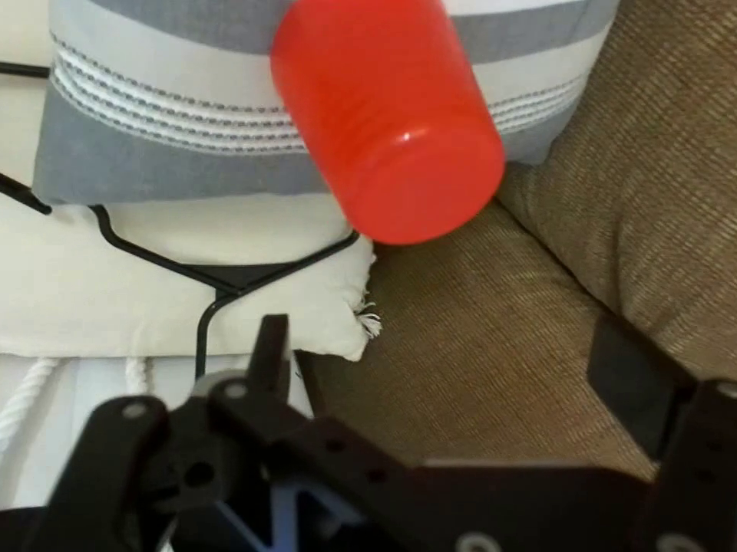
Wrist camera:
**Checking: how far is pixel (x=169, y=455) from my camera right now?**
Roughly 108 millimeters from the viewpoint.

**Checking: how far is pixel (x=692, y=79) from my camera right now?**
Roughly 330 millimeters from the viewpoint.

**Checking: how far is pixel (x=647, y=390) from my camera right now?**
Roughly 136 millimeters from the viewpoint.

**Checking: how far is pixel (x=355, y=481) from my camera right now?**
Roughly 83 millimeters from the viewpoint.

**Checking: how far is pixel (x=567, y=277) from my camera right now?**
Roughly 482 millimeters from the viewpoint.

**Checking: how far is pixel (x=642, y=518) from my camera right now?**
Roughly 77 millimeters from the viewpoint.

